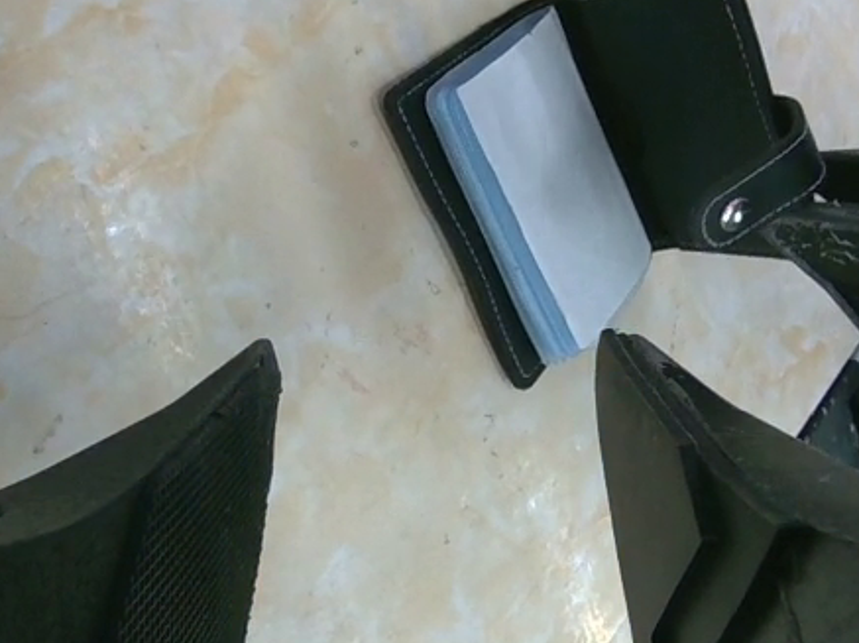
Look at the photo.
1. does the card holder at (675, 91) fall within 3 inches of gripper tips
no
